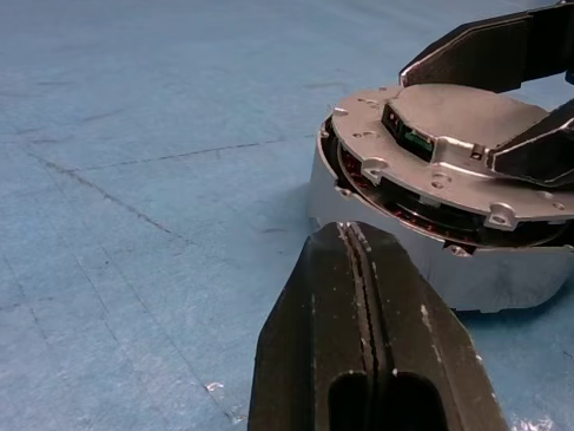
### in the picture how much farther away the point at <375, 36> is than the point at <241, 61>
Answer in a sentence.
The point at <375, 36> is farther by 0.081 metres.

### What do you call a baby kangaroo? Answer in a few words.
A joey

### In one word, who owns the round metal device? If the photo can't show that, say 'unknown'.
Unknown

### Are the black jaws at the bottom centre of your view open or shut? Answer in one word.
Shut

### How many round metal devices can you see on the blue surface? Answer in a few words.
Just one

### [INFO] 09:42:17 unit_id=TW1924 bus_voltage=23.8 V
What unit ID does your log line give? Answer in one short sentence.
The unit ID is TW1924.

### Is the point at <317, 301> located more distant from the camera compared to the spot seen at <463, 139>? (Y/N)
N

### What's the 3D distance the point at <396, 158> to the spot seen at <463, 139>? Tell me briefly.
Straight line: 0.020 metres.

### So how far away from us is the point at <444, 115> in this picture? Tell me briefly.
0.145 metres from the camera.

